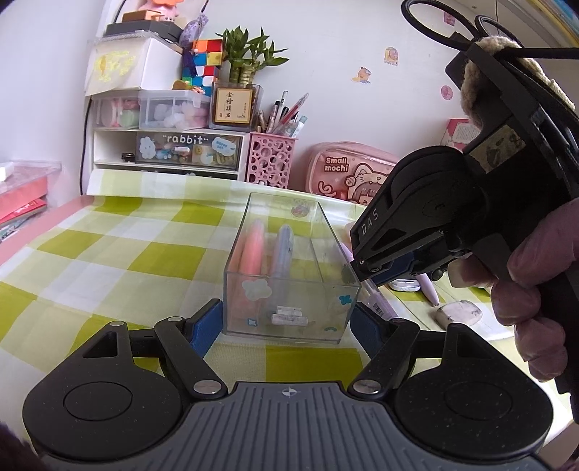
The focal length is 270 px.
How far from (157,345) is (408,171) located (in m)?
0.117

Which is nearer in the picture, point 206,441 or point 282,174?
point 206,441

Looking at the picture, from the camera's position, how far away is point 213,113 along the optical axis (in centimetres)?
38.0

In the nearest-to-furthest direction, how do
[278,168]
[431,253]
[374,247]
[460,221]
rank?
[460,221]
[374,247]
[431,253]
[278,168]

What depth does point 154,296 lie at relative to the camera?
0.167 meters

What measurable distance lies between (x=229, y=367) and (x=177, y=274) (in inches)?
3.83

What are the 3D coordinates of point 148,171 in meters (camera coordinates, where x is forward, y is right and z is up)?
(0.323, -0.190, 0.098)

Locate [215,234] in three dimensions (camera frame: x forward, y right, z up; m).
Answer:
(0.273, -0.076, 0.010)

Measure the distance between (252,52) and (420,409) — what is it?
1.579 ft

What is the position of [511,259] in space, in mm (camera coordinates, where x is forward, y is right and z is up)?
(79, 88, -6)

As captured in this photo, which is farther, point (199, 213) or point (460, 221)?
point (199, 213)

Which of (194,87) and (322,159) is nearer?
(194,87)

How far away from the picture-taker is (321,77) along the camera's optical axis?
1.384 feet

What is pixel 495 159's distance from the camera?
7.7 cm

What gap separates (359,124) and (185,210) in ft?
1.151

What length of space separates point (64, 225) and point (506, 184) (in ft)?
1.210

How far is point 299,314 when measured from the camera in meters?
0.139

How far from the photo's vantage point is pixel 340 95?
438mm

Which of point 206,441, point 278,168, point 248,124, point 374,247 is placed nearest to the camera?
point 206,441

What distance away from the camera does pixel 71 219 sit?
240 millimetres

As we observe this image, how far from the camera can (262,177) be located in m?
0.432

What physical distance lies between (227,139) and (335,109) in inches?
9.43

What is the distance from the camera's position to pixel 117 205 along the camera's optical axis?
297 millimetres
